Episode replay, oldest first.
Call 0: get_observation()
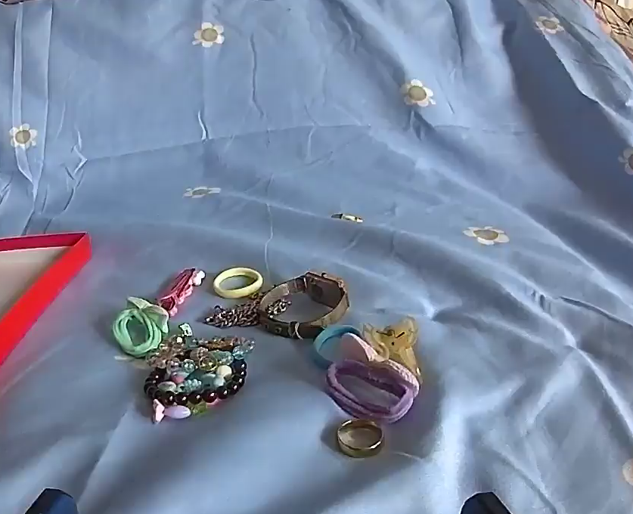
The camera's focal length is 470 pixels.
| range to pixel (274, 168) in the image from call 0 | 597 mm. |
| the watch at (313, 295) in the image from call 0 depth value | 347 mm. |
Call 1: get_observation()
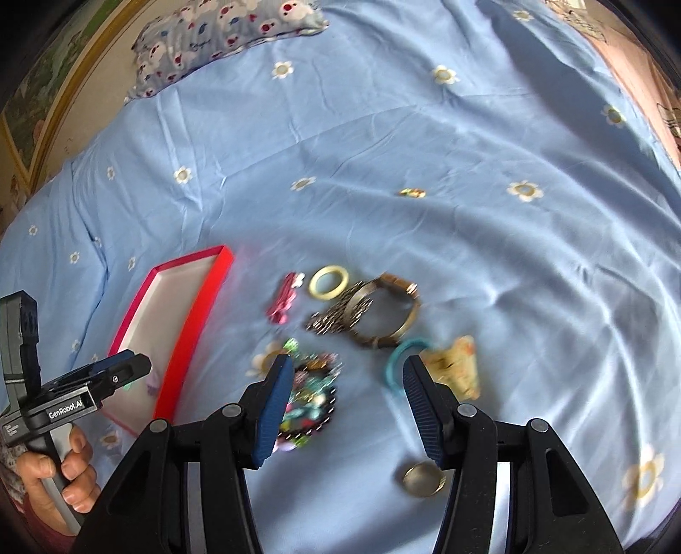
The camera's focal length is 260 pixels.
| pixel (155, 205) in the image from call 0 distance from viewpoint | 538 mm. |
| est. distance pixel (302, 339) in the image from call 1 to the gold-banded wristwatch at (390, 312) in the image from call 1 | 81 mm. |
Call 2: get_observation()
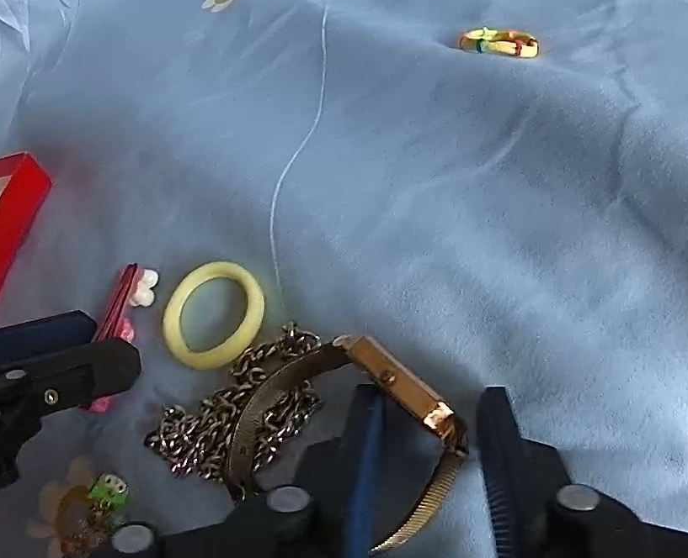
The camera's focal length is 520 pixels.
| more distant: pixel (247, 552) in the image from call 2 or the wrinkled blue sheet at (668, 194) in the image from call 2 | The wrinkled blue sheet at (668, 194) in the image from call 2. |
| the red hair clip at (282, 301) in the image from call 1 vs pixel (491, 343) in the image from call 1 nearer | Pixel (491, 343) in the image from call 1. |
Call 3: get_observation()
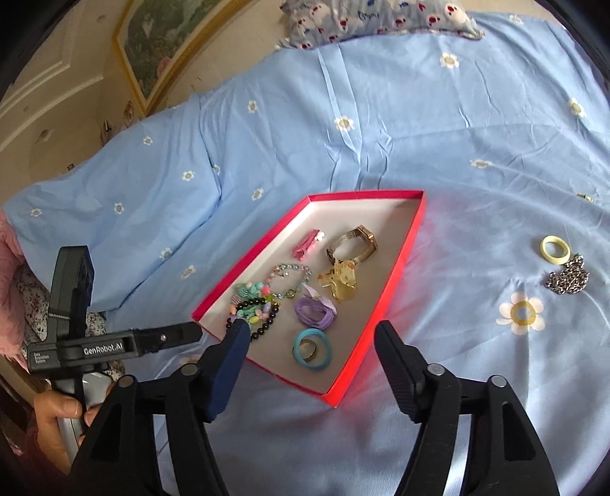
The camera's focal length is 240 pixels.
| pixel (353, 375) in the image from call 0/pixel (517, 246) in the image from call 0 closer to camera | Pixel (353, 375) in the image from call 0. |
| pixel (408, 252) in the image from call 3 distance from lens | 229 mm. |
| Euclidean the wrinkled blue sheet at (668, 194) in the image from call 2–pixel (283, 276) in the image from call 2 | 116 mm. |
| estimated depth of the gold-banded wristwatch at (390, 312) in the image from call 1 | 210 mm. |
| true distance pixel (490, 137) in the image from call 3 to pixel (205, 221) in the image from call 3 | 860 mm. |
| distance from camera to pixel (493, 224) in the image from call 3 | 209 mm. |
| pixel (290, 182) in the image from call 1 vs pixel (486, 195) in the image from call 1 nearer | Pixel (486, 195) in the image from call 1. |
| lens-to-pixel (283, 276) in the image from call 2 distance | 163 mm. |
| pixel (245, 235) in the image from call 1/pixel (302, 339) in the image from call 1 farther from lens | Pixel (245, 235) in the image from call 1. |
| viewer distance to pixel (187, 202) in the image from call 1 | 509 mm. |
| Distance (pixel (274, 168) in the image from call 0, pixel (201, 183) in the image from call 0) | 96 mm. |
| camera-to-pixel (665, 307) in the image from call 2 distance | 111 mm. |
